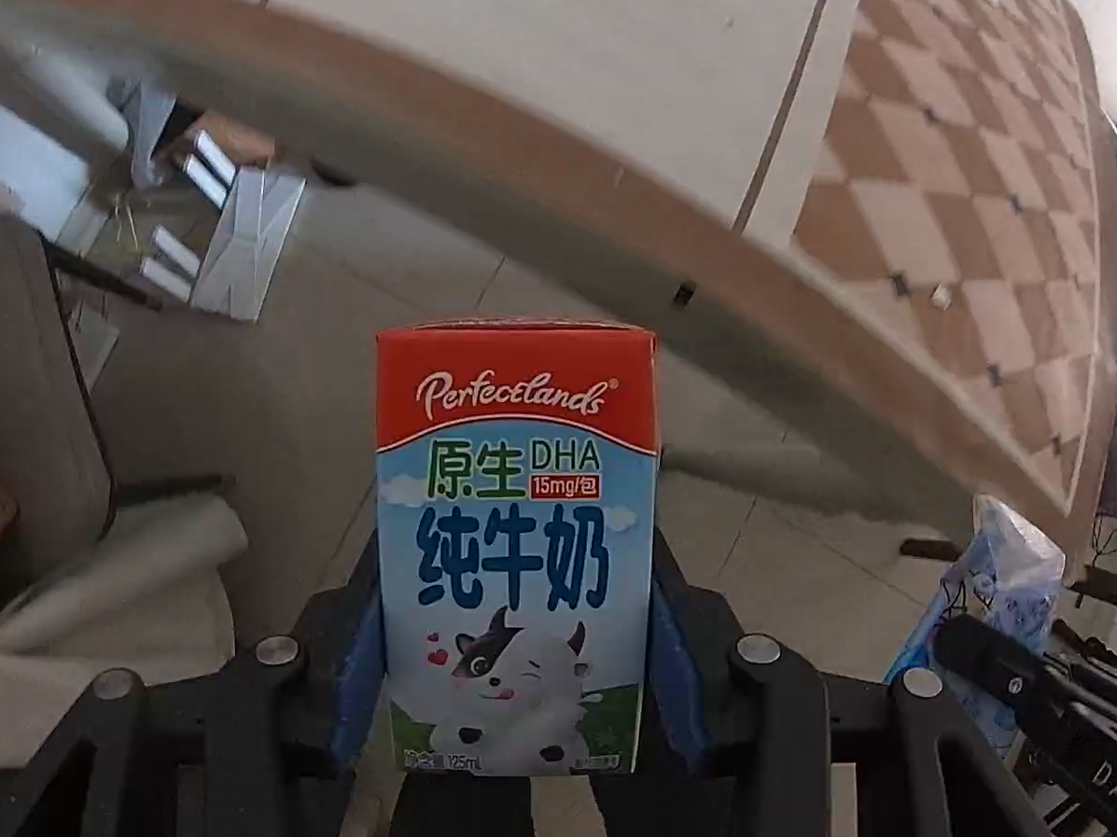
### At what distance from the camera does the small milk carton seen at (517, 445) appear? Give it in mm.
~93 millimeters

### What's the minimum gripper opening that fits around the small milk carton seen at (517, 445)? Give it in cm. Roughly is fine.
~5 centimeters

